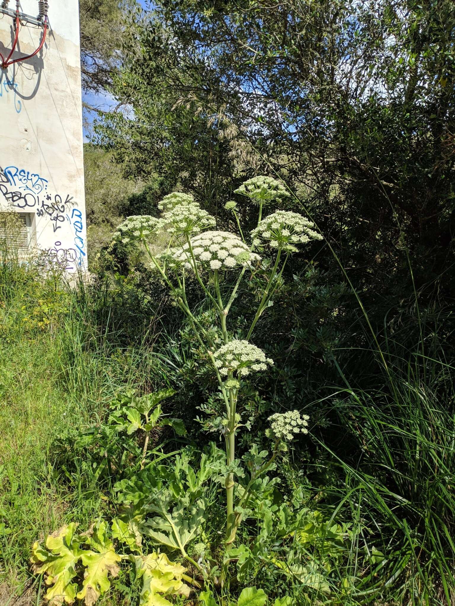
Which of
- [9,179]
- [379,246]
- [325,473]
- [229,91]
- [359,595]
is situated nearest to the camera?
[359,595]

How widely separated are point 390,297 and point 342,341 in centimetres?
61

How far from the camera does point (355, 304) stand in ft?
11.9

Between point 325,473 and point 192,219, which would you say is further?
point 325,473

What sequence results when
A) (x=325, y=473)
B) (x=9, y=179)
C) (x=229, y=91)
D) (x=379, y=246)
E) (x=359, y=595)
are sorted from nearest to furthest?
(x=359, y=595) → (x=325, y=473) → (x=379, y=246) → (x=229, y=91) → (x=9, y=179)

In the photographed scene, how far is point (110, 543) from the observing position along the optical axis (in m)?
2.07

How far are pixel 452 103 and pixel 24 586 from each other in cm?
430

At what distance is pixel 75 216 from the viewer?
385 inches

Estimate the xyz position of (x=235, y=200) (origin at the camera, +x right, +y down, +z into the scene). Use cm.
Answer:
(10, -127, 475)

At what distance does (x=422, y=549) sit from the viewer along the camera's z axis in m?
2.04

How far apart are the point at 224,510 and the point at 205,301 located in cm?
218

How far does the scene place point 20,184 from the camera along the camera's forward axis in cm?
855

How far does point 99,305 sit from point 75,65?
8187 mm

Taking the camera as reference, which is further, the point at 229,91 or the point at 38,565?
the point at 229,91

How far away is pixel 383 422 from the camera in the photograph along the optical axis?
234 cm

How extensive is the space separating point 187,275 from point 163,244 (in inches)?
333

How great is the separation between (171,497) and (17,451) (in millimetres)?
1302

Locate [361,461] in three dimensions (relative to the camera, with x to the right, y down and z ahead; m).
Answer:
(0.97, 1.14, 2.77)

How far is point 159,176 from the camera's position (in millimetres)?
6523

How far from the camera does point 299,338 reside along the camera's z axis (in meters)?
2.98

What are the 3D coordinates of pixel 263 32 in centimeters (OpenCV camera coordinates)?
(36, -270, 383)

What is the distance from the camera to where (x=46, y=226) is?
913 centimetres
